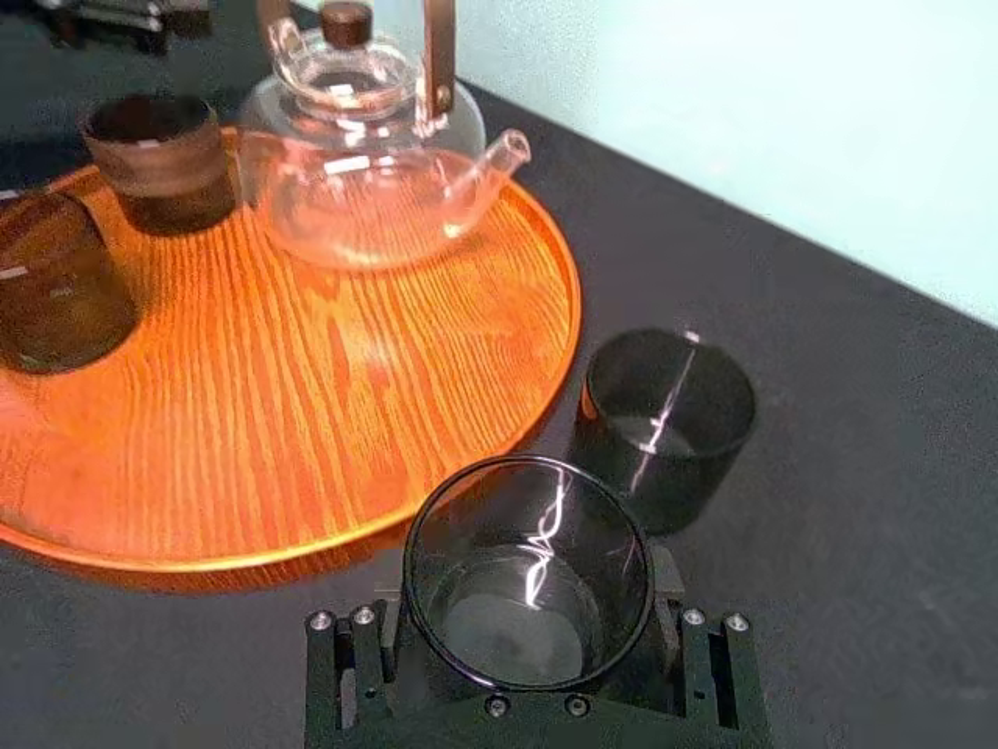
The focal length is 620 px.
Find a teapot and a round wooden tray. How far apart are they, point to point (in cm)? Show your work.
Teapot: at (368, 167), depth ~ 30.6 cm
Round wooden tray: at (286, 404), depth ~ 28.8 cm
Gap across the image ~ 12.3 cm
Depth gap = 30.6 - 28.8 = 1.8 cm
Straight-line distance = sqrt(gap across the image**2 + depth gap**2) = sqrt(12.3**2 + 1.8**2) = 12.4 cm
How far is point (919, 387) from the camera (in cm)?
31.6
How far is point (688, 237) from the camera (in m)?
0.40
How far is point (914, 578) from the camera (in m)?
0.25
